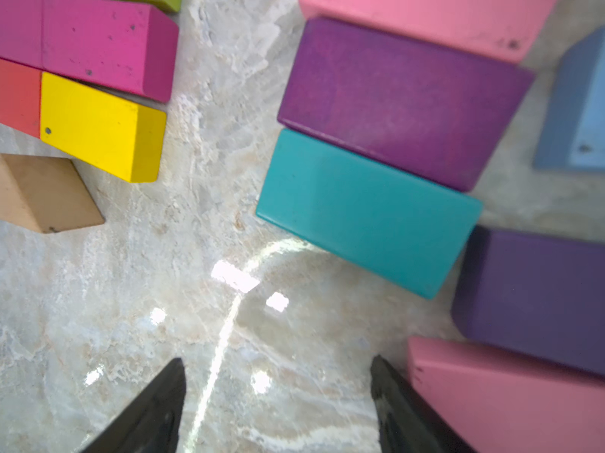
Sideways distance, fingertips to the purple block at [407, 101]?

3.4 cm right

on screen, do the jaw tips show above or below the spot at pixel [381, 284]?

below

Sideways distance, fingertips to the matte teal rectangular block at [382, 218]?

2.9 cm right

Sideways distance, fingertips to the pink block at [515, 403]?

6.5 cm right

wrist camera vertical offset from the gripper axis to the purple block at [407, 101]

8.5 cm up

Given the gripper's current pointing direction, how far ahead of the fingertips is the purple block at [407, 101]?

1.5 cm

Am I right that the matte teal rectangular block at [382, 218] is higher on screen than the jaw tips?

yes

